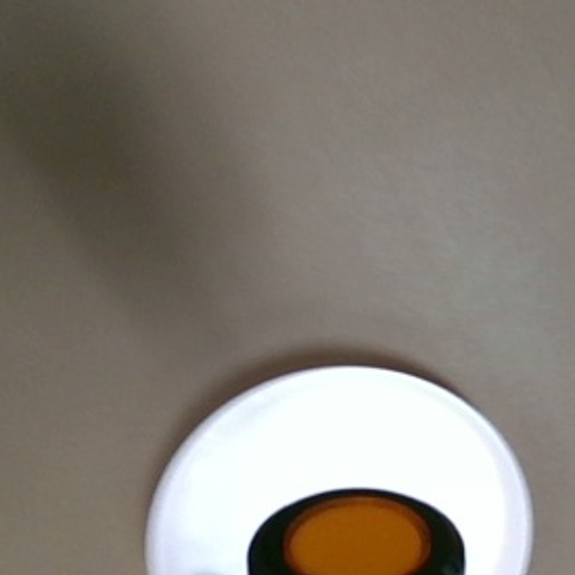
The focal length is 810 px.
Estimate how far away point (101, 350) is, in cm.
37.0
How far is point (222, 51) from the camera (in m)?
0.347
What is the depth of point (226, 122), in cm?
35.4
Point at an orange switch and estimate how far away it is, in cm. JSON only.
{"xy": [356, 550], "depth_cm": 13.0}
